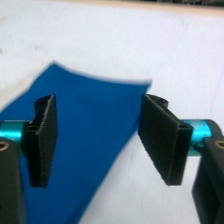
How far is the spot at 129,18 from me, looking through this camera? Tell me briefly.
Estimated at 42.1cm.
Depth comparison between the cloth at 86,121 and the spot at 145,81: which is farther? Tell me briefly.
My answer is the spot at 145,81.
Distance from camera: which is greater, the spot at 90,35 or the spot at 165,82? Tell me briefly.
It's the spot at 90,35.
Could you check if the spot at 179,51 is closer to the camera than 74cm?
yes
